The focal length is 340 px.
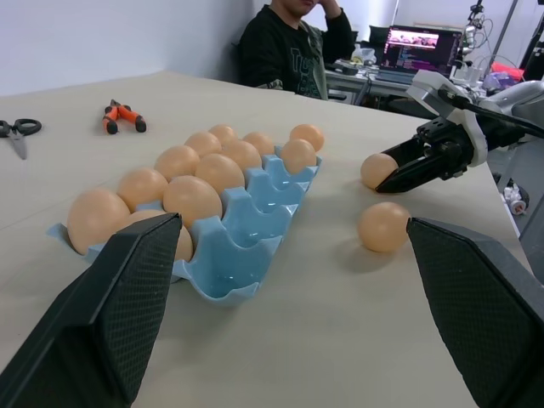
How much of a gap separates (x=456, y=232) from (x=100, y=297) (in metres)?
0.08

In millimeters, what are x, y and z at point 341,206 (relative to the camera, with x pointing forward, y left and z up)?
(353, -74, -1)

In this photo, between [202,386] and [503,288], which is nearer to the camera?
[503,288]

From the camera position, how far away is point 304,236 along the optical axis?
297 mm

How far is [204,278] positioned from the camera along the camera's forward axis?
211 millimetres

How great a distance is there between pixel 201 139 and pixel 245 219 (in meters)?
0.13

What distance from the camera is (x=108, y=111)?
53.2cm

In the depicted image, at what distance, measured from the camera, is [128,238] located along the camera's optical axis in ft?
0.25

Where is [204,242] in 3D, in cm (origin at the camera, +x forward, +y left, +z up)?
(21.8, 4.2, -2.4)

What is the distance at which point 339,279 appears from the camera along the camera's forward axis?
0.25 m

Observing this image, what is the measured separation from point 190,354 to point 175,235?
0.356ft

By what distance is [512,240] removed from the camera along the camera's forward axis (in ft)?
1.03

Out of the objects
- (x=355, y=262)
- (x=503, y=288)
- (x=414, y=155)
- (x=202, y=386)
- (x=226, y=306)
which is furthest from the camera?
(x=414, y=155)

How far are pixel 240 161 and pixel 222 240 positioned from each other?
0.398 ft

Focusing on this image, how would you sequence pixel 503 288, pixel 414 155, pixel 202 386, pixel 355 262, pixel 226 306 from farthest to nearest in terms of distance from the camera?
pixel 414 155
pixel 355 262
pixel 226 306
pixel 202 386
pixel 503 288

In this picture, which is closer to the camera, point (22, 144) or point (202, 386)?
point (202, 386)

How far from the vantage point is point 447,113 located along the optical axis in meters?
0.34

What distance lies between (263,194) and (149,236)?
0.23 metres

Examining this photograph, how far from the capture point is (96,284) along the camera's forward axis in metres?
0.06

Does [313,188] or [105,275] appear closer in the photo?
[105,275]

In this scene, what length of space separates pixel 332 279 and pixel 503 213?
249 mm

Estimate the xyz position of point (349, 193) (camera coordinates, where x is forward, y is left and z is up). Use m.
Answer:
(0.381, -0.090, 0.013)

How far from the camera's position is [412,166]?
0.36 metres
